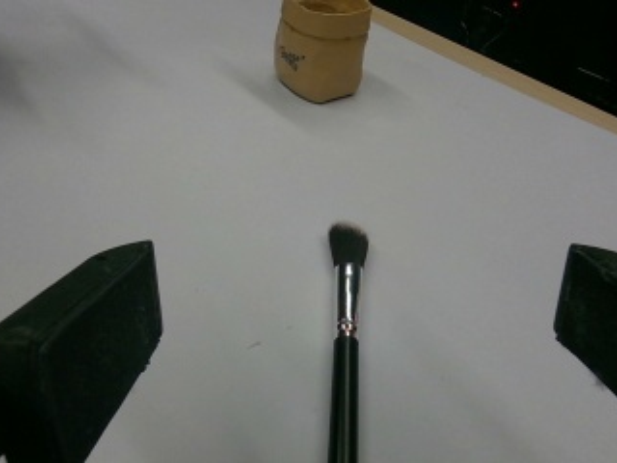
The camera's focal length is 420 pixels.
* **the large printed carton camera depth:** Can't see any large printed carton
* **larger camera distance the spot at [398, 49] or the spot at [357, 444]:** The spot at [398, 49]
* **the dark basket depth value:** Not visible
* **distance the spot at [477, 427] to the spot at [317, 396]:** 7.1 cm
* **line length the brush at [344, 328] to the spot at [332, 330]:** 1.1 cm
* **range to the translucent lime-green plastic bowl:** Not found
